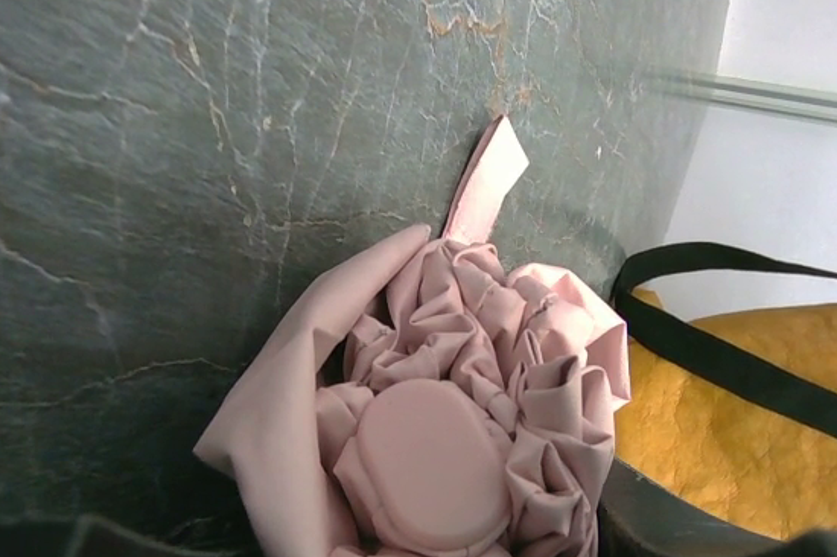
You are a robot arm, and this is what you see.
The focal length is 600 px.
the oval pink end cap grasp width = 26mm
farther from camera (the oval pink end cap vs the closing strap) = the closing strap
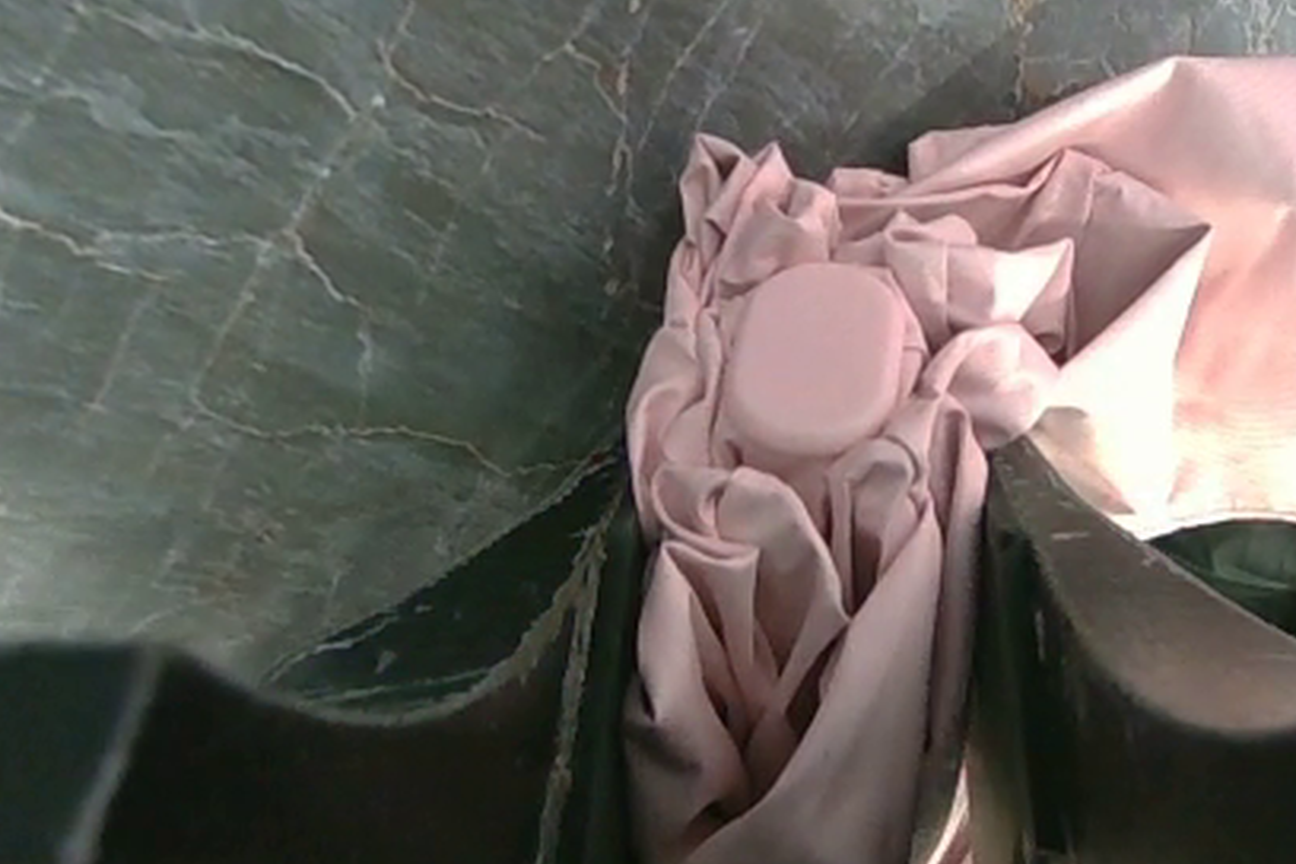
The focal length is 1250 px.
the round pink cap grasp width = 15mm
